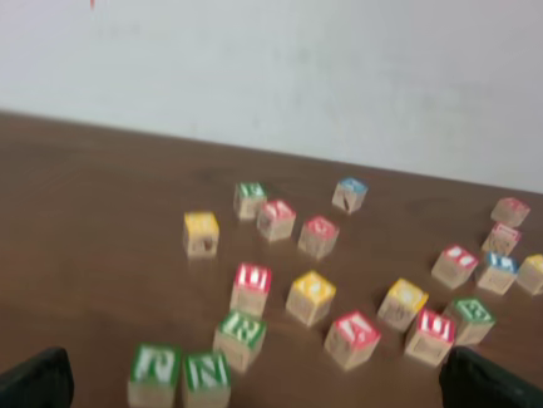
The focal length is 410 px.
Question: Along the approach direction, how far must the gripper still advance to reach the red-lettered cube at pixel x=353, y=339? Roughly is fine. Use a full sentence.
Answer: Measured along the approach axis, the fingertips are short of the red-lettered cube at pixel x=353, y=339 by 18 cm.

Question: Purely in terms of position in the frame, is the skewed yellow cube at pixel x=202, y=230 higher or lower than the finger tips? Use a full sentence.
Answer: The skewed yellow cube at pixel x=202, y=230 is higher in the frame.

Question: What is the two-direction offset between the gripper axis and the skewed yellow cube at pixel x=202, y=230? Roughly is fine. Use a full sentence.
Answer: The sideways and vertical offset from the gripper's axis to the skewed yellow cube at pixel x=202, y=230 is 5 cm to the left and 11 cm down.

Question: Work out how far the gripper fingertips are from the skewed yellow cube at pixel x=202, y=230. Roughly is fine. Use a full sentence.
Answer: The gap from the gripper tips to the skewed yellow cube at pixel x=202, y=230 is around 31 cm.

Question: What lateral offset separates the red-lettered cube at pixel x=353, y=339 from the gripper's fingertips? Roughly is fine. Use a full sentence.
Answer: Lining my fingers up with the red-lettered cube at pixel x=353, y=339 takes a sideways move of 8 cm to the right.

